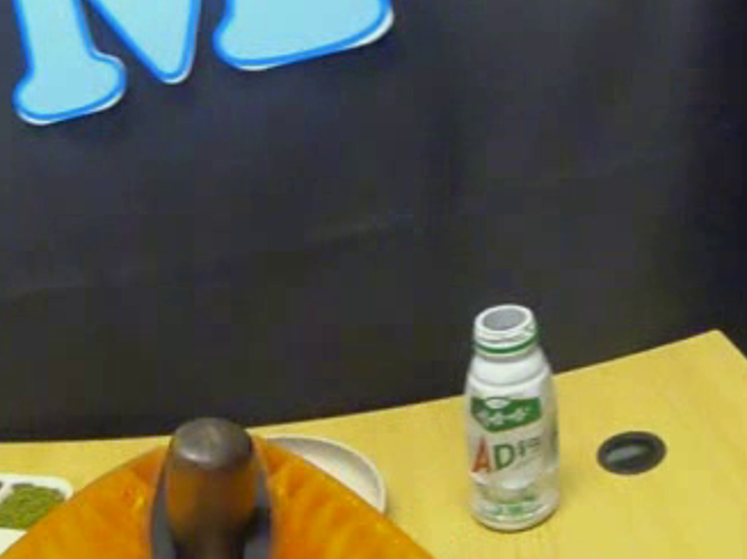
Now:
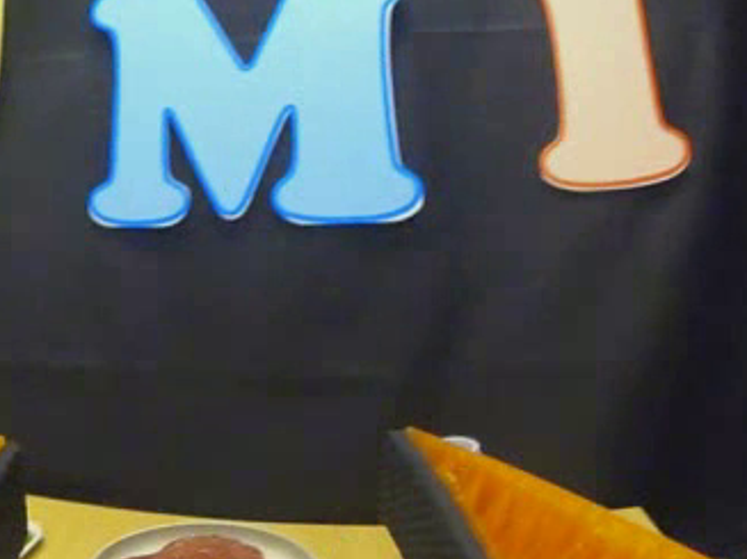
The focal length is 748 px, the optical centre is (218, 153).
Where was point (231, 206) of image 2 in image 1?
[173, 67]
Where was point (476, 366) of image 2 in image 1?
[496, 195]
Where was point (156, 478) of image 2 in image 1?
[170, 395]
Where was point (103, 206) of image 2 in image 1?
[32, 102]
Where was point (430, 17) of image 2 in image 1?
out of view
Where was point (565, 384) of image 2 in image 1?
[606, 203]
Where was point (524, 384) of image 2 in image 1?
[560, 211]
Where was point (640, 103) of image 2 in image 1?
out of view
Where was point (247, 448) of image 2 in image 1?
[273, 337]
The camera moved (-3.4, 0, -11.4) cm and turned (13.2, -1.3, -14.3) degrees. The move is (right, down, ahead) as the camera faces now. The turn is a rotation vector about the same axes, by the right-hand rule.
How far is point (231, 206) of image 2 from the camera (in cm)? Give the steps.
In image 1: (173, 67)
Lens distortion: too large to triangulate
Estimated depth ~ 77.6 cm
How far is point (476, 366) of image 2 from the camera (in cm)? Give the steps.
In image 1: (496, 195)
Lens distortion: too large to triangulate
Estimated depth ~ 70.7 cm
